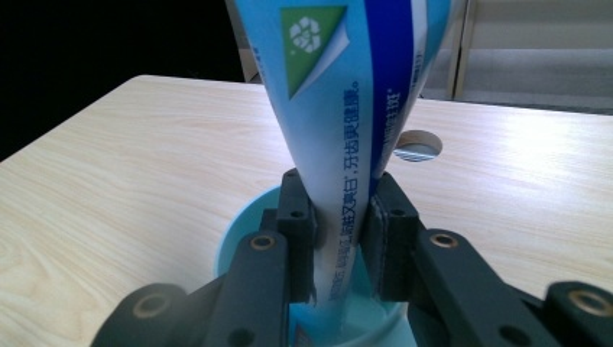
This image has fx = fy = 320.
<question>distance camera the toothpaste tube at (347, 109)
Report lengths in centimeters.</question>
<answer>6.2</answer>
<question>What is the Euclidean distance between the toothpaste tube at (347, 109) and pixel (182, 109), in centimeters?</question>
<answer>46.5</answer>
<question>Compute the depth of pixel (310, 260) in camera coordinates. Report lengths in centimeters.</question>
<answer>8.1</answer>
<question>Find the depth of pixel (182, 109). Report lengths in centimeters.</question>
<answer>47.5</answer>
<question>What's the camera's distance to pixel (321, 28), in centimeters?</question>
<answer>5.2</answer>
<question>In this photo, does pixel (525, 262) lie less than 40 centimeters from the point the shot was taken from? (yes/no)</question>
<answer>yes</answer>
